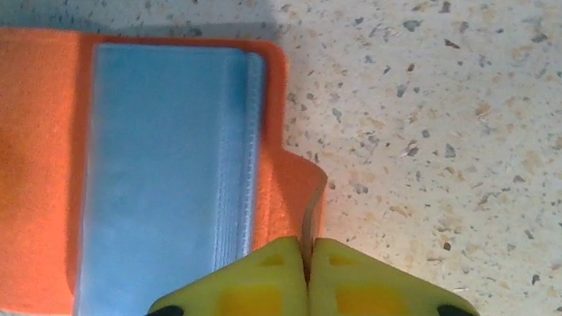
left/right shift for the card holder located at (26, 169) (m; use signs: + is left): 0.101
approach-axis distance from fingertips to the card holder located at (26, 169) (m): 0.052
